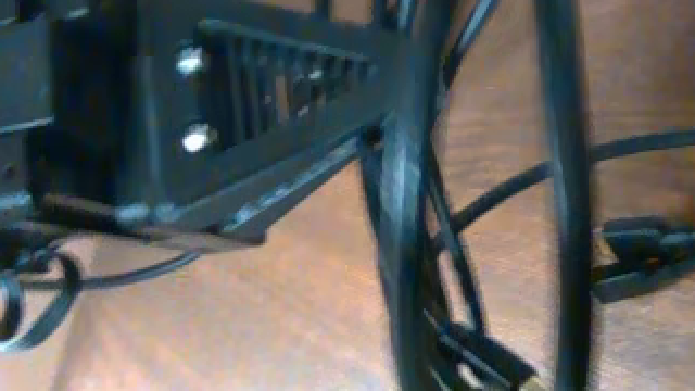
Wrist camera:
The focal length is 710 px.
How far away does the surface at (504, 261) sit from the point where this was shot? about 11.4in
How far into the scene is the surface at (148, 83), counting from the camera? about 7.7in
The surface at (29, 124) or the surface at (624, 346): which one is nearer the camera? the surface at (29, 124)
How far away does the surface at (533, 253) sit from the point where this was shot? about 10.9in
distance the surface at (313, 92) and the surface at (504, 261) about 4.9in
The surface at (29, 124) to the surface at (114, 98), how far? about 1.0in
Depth estimate for the surface at (114, 98), please. about 7.6in
